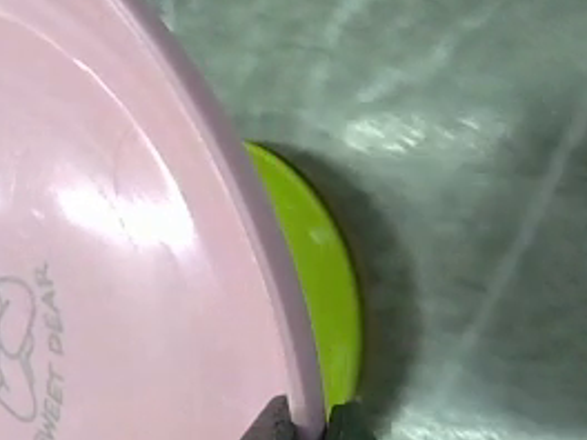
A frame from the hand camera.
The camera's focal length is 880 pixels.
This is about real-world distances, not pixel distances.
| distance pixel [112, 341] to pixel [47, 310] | 2 cm |
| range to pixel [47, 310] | 18 cm |
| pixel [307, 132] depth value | 36 cm |
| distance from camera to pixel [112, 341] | 17 cm |
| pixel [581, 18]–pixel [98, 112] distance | 19 cm |
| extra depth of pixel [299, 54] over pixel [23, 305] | 17 cm |
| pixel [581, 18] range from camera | 29 cm |
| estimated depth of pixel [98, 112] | 16 cm |
